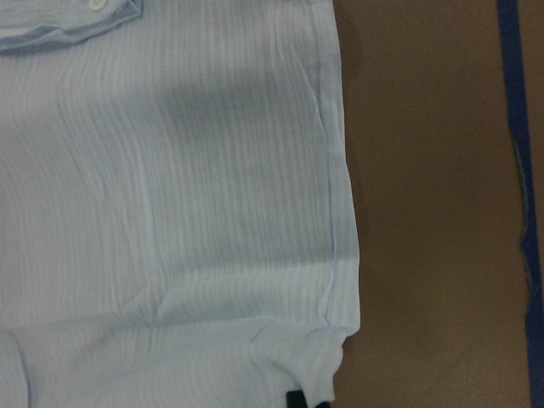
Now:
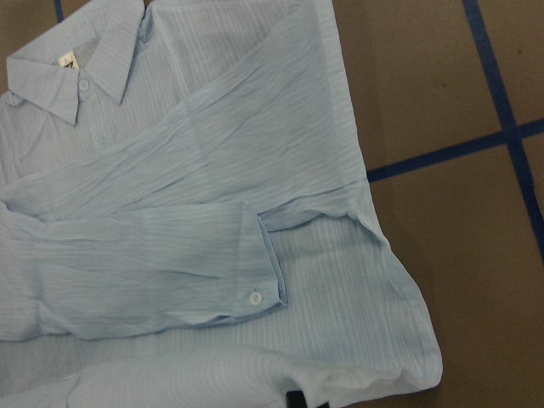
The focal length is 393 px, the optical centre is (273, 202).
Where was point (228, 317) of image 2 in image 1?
[55, 29]
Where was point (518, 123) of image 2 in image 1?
out of view
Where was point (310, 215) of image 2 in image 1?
out of view
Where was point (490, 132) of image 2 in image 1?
out of view
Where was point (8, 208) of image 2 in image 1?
out of view
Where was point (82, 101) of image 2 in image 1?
out of view
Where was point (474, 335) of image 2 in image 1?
[387, 45]
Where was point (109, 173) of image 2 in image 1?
out of view
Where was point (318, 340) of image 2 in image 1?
[178, 59]
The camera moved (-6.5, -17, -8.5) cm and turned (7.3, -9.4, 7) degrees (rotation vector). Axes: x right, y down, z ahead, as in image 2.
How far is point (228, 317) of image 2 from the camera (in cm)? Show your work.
Match in image 1: (55, 29)
Lens distortion: small
Corrected for the turn = (55, 29) rotated by (-7.3, 9.4, -7) degrees = (126, 117)
Parallax in y = 117 − 317 = -200 px
Pixels from centre = 117 − 202 = -85 px
Depth = (focal length × move down − pixels from centre × move ahead) / parallax = (393 × (-17) − (-85) × (-8.5)) / (-200) = (-6681 − 722.5) / (-200) = -7403.5 / (-200) = 37.0 cm
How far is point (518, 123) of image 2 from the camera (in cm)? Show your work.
Match in image 1: out of view, so can't triangulate
Depth by eye ≈ 29.0 cm
